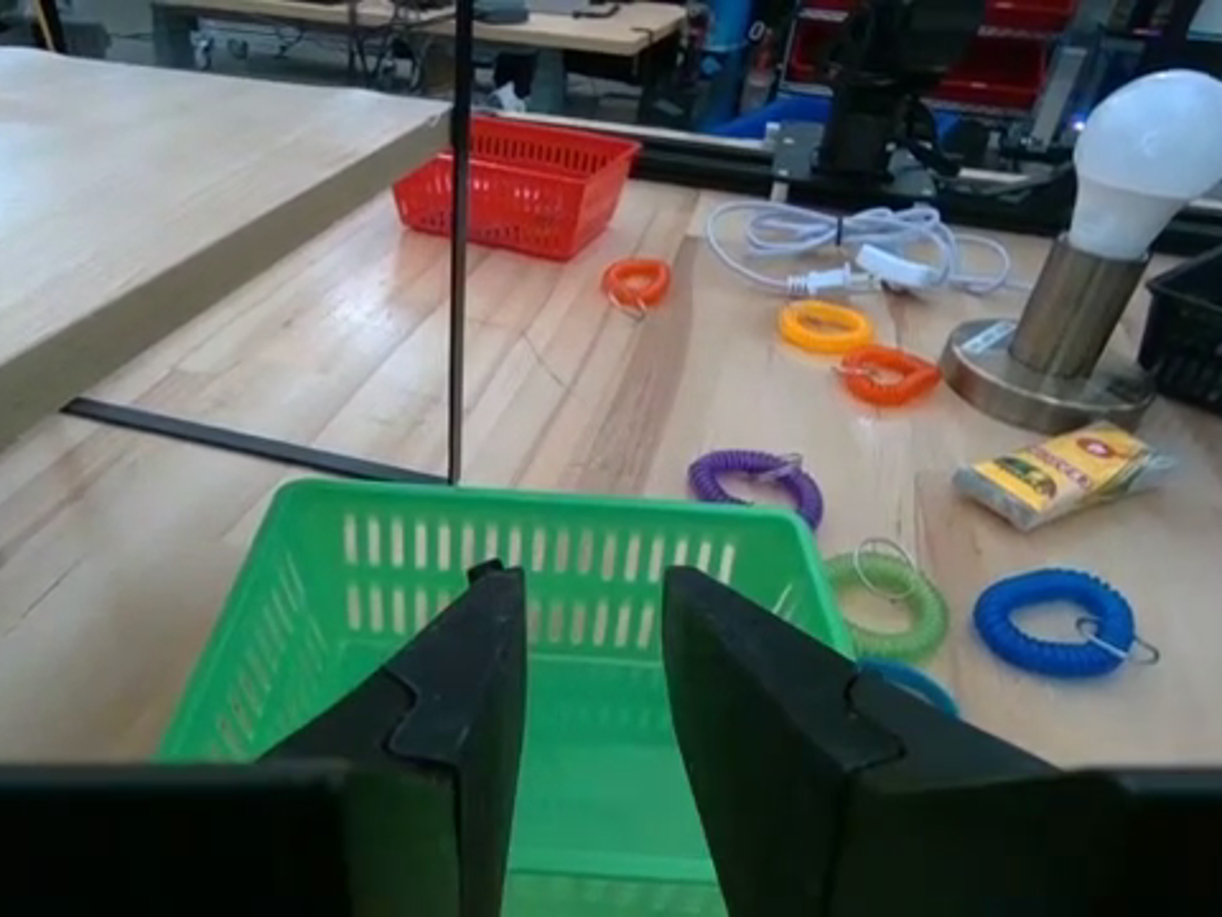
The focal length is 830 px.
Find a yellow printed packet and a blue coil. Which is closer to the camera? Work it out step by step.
Yellow printed packet: at (1095, 462), depth ≈ 34.5 cm
Blue coil: at (1062, 661), depth ≈ 27.0 cm
Compare the depths: 27.0 < 34.5
Answer: blue coil
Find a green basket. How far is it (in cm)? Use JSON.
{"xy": [367, 548], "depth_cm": 25.0}
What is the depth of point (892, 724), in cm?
6.4
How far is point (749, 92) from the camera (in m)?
3.156
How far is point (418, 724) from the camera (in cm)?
6.5
